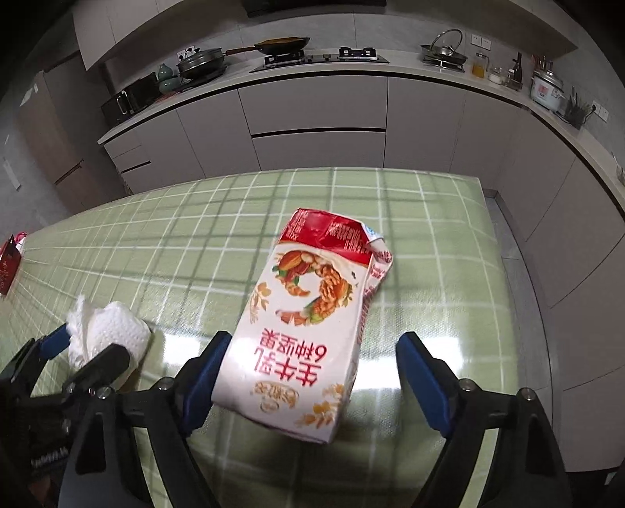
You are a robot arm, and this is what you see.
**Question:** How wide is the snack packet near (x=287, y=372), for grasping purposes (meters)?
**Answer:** Probably around 0.053m.

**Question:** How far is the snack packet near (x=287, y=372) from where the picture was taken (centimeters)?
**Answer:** About 8.9cm from the camera.

